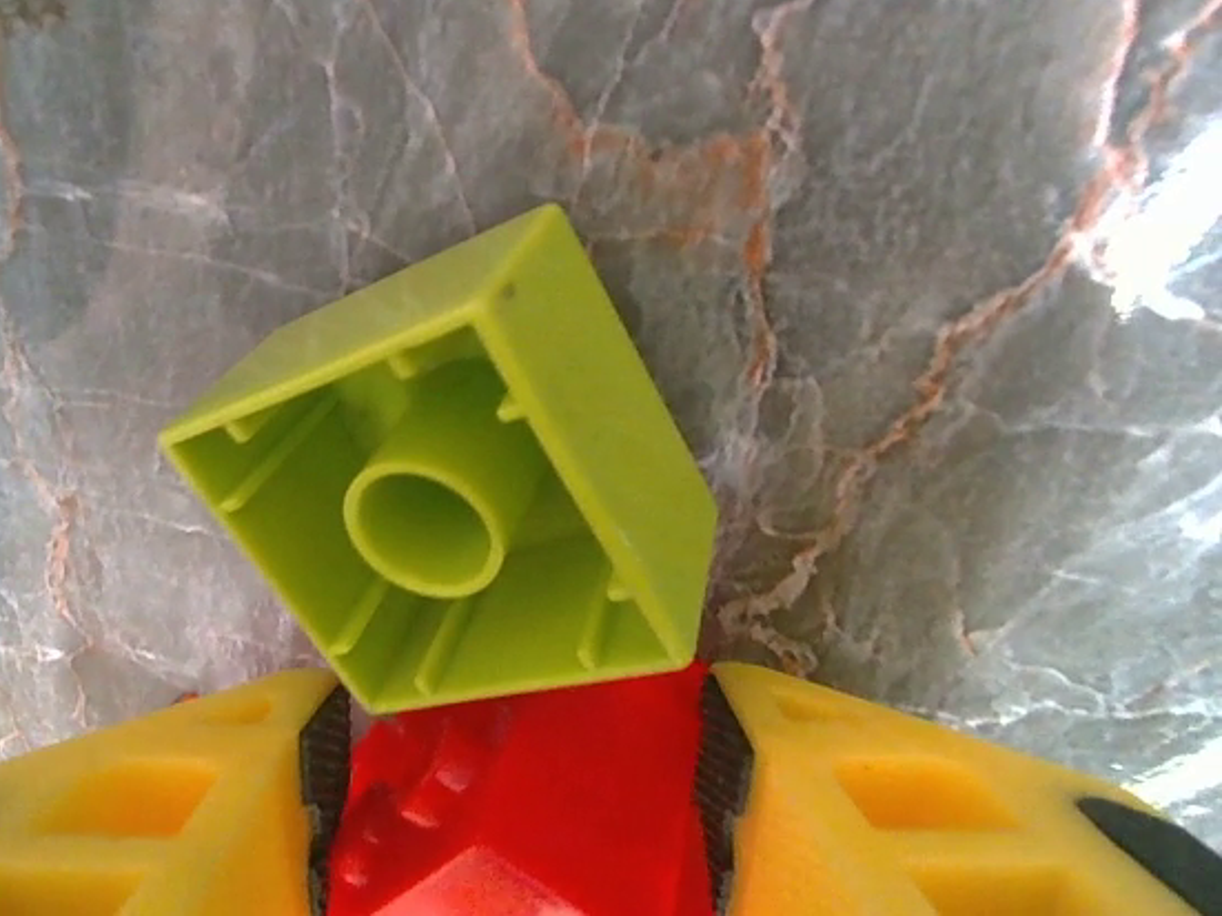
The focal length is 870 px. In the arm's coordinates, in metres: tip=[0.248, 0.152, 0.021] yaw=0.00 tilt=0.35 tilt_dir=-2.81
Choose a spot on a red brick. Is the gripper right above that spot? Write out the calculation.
Red brick: pixel (513, 817)
Going straight down, the gripper lands at: (524, 702)
Error right in the image ≈ 0.003 m
Error up in the image ≈ 0.001 m
Image right, in the arm's axes = (cos(yaw), sin(yaw)) = (cos(0.00), sin(0.00)) = (1.000, 0.000)
Image up, in the arm's axes = (-sin(yaw), cos(yaw)) = (0.000, 1.000)
Move = error right × image right + error up × image up = 0.003 × (1.000, 0.000) + 0.001 × (0.000, 1.000) = (0.003, 0.001) m
New position = tip + move = (0.248, 0.152) + (0.003, 0.001) = (0.251, 0.153) m
Distance to move = √(0.003² + 0.001²) = 0.003 m
Lined up (within 0.02 m)? 0.003 < 0.02, so yes
